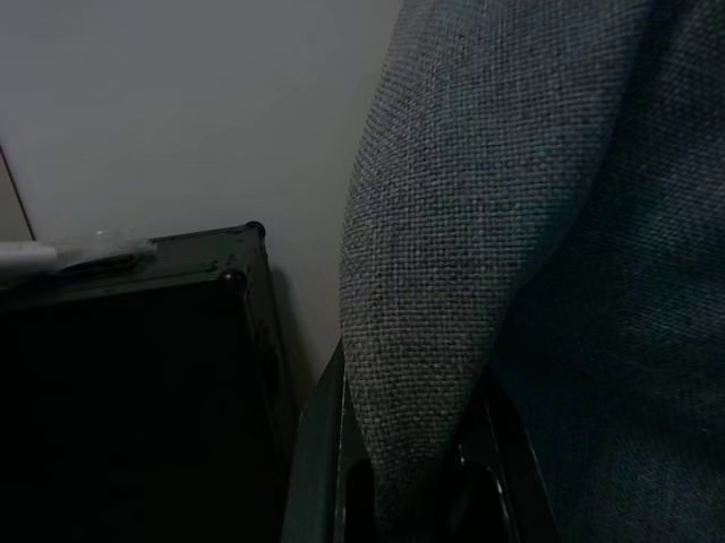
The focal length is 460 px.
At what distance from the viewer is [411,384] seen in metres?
0.064

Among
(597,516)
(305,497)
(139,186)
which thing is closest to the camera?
(305,497)

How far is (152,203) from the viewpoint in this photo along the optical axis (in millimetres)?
857

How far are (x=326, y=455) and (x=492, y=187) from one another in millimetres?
44

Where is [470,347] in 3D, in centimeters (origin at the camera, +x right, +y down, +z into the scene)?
(1.5, 1.1, 6.4)

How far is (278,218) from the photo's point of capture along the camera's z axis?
2.868ft

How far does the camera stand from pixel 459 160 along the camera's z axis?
65 millimetres

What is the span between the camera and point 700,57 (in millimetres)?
66

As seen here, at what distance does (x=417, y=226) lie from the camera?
65 millimetres

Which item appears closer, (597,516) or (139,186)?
(597,516)

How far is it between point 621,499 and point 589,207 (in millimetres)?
63

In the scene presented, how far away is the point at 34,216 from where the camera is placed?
33.95 inches

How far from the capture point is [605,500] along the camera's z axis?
0.310 feet

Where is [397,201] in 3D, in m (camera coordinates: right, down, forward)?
(0.005, -0.010, 0.068)

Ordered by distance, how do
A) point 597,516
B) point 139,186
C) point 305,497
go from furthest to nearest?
point 139,186, point 597,516, point 305,497

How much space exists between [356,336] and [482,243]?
2.2cm

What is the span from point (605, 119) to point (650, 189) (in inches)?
0.65

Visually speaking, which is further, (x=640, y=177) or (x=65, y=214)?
(x=65, y=214)

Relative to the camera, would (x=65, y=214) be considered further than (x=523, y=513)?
Yes

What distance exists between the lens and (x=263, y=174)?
0.847m

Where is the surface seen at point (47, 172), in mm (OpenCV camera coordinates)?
(-581, -175, 838)

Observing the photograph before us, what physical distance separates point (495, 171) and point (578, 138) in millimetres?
12

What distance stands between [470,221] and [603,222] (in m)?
0.027
